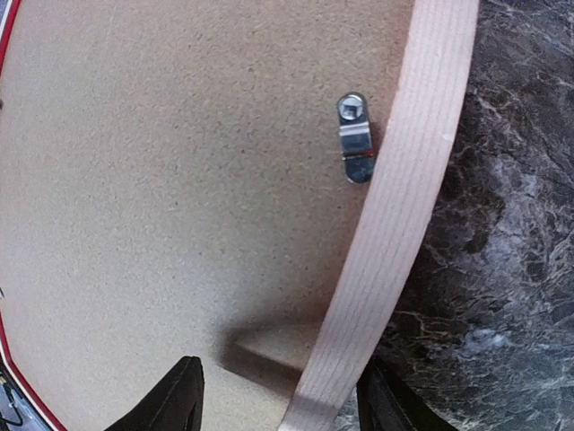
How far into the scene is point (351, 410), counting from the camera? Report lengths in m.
Approx. 0.099m.
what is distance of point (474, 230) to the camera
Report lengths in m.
Approx. 0.078m.
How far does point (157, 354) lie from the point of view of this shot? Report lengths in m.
Approx. 0.120m.
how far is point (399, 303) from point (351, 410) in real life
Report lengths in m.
Approx. 0.049m.
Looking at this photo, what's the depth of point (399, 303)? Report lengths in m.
Approx. 0.089m.
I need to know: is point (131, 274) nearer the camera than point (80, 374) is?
Yep.
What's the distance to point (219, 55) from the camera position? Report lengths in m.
Approx. 0.094m.
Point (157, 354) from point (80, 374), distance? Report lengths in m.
Approx. 0.090m.
